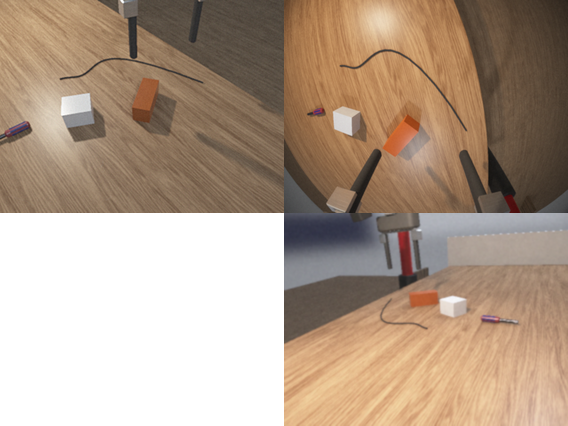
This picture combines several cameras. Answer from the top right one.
Operator: Should the TCP slide left or right to align with the block @ (402, 135)?
[1] left
[2] right
Robot: 1
Operator: Relative move from jaws to the screwdriver @ (316, 111)?
[1] left 289 mm, down 25 mm and forward 103 mm
[2] right 289 mm, down 25 mm and forward 103 mm
[3] right 289 mm, up 25 mm and forward 103 mm
[4] left 289 mm, up 25 mm and forward 103 mm
Robot: 4
Operator: How much reach is still needed along the approach axis to get level with the block @ (402, 135)?
[1] 158 mm
[2] 73 mm
[3] 341 mm
[4] 736 mm
Robot: 2
